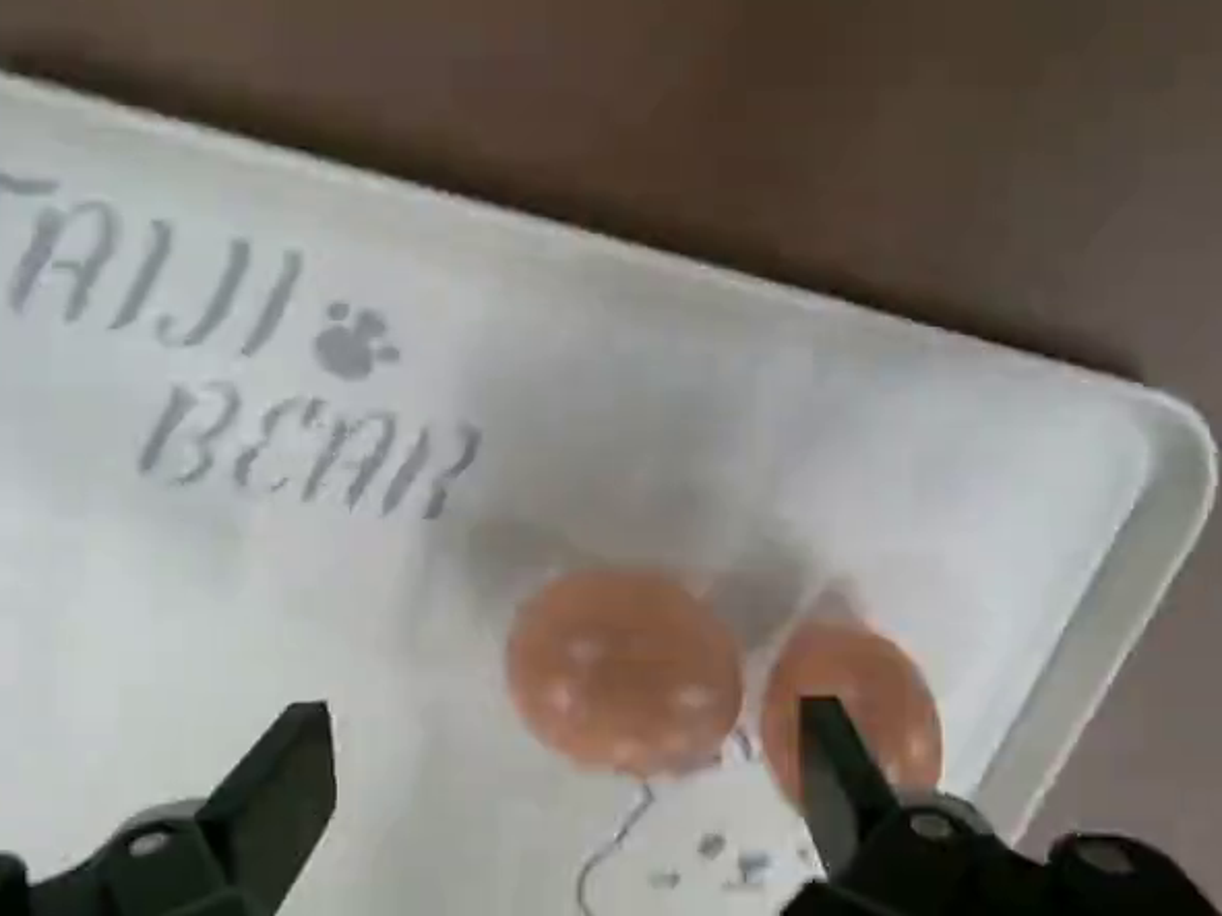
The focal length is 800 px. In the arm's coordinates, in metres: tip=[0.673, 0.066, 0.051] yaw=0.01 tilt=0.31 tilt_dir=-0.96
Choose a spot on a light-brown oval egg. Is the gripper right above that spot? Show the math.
Light-brown oval egg: pixel (625, 677)
Spot straight below the gripper: (568, 679)
Offset right in the picture ~ 0.012 m
Offset up in the picture ~ 0.000 m
Picture right, in the arm's axes = (cos(yaw), sin(yaw)) = (cos(0.01), sin(0.01)) = (1.000, 0.010)
Picture up, in the arm's axes = (-sin(yaw), cos(yaw)) = (-0.010, 1.000)
Move = offset right * picture right + offset up * picture up = 0.012 * (1.000, 0.010) + 0.000 * (-0.010, 1.000) = (0.012, 0.000) m
Target = tip + move = (0.673, 0.066) + (0.012, 0.000) = (0.685, 0.066) m
Length of the move = sqrt(0.012**2 + 0.000**2) = 0.012 m
Lined up (within 0.02 m)? 0.012 < 0.02, so yes
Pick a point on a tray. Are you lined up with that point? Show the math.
Tray: pixel (189, 300)
Spot straight below the gripper: (568, 679)
Offset right in the picture ~ -0.067 m
Offset up in the picture ~ 0.074 m
Picture right, in the arm's axes = (cos(yaw), sin(yaw)) = (cos(0.01), sin(0.01)) = (1.000, 0.010)
Picture up, in the arm's axes = (-sin(yaw), cos(yaw)) = (-0.010, 1.000)
Move = offset right * picture right + offset up * picture up = -0.067 * (1.000, 0.010) + 0.074 * (-0.010, 1.000) = (-0.068, 0.073) m
Target = tip + move = (0.673, 0.066) + (-0.068, 0.073) = (0.605, 0.139) m
Length of the move = sqrt((-0.068)**2 + 0.073**2) = 0.100 m
Lined up (within 0.02 m)? 0.100 >= 0.02, so no
